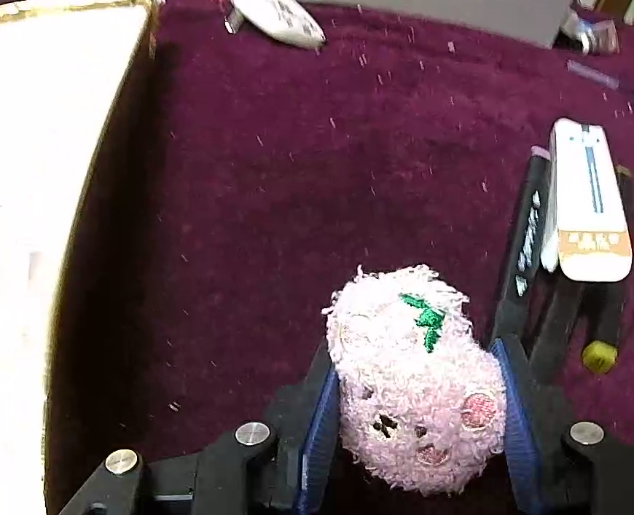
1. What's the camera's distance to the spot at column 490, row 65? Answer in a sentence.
It's roughly 29.9 cm from the lens.
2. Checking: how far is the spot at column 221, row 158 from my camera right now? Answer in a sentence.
The depth is 20.4 cm.
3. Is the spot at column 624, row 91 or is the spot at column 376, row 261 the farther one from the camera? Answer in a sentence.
My answer is the spot at column 624, row 91.
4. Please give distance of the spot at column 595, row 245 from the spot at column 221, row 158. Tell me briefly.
Looks like 16.5 cm.
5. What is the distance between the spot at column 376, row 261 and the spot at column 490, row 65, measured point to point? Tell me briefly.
Best guess: 22.0 cm.
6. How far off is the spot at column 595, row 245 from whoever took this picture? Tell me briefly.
Depth: 14.0 cm.
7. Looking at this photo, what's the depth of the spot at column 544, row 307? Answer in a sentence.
I'd estimate 15.4 cm.
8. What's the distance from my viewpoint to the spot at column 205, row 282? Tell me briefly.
Looks like 16.2 cm.
